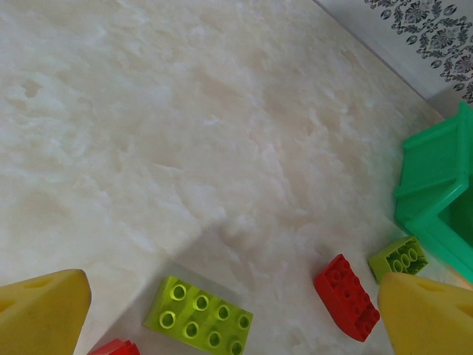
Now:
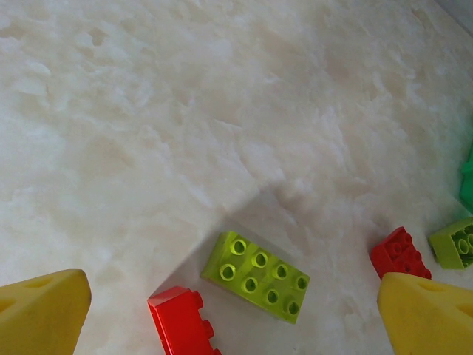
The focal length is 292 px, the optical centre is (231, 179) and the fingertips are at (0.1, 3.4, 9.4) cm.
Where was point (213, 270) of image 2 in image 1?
[154, 318]
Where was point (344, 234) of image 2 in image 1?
[288, 266]
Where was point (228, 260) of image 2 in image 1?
[168, 307]
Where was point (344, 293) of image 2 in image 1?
[290, 325]
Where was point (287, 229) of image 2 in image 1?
[231, 267]
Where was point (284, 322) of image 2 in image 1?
out of view
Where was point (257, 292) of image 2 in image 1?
[199, 336]
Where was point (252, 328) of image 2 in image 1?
out of view
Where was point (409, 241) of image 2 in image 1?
[348, 267]
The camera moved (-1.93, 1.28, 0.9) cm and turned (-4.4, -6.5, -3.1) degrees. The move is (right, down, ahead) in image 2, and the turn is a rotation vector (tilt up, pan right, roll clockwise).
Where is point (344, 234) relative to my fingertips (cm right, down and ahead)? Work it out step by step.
Match in image 1: (288, 266)
Lens distortion: small
Without the rotation = (288, 266) rotated by (4.4, 6.5, 3.1) degrees = (317, 248)
Disparity in x = 317 − 344 = -27 px
Pixels from centre = 317 − 231 = 86 px
Depth = (focal length × move right − pixels from centre × move ahead) ÷ disparity = (292 × (-1.93) − 86 × 0.9) ÷ (-27) = (-563.56 − 77.4) ÷ (-27) = -640.96 ÷ (-27) = 23.7 cm
Right of the camera = (x − centre x) × depth ÷ focal length = (344 − 231) × 23.7 ÷ 292 = 9.2 cm
Down from the camera = (y − centre y) × depth ÷ focal length = (234 − 179) × 23.7 ÷ 292 = 4.5 cm
From the fingertips = (right, down, depth) − fingertips = (9.2, 4.5, 23.7) − (0.1, 3.4, 9.4) = (9.1, 1.1, 14.3) cm
Between the fingers? no
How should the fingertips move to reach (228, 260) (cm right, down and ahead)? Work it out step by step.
Match in image 1: (168, 307)
Lens distortion: small
Without the rotation = (168, 307) rotated by (4.4, 6.5, 3.1) degrees = (197, 276)
Disparity in x = 197 − 228 = -31 px
Pixels from centre = 197 − 231 = -34 px
Depth = (focal length × move right − pixels from centre × move ahead) ÷ disparity = (292 × (-1.93) − (-34) × 0.9) ÷ (-31) = (-563.56 − (-30.6)) ÷ (-31) = -532.96 ÷ (-31) = 17.2 cm
Right of the camera = (x − centre x) × depth ÷ focal length = (228 − 231) × 17.2 ÷ 292 = -0.2 cm
Down from the camera = (y − centre y) × depth ÷ focal length = (260 − 179) × 17.2 ÷ 292 = 4.8 cm
From the fingertips = (right, down, depth) − fingertips = (-0.2, 4.8, 17.2) − (0.1, 3.4, 9.4) = (-0.3, 1.4, 7.8) cm
Between the fingers? no
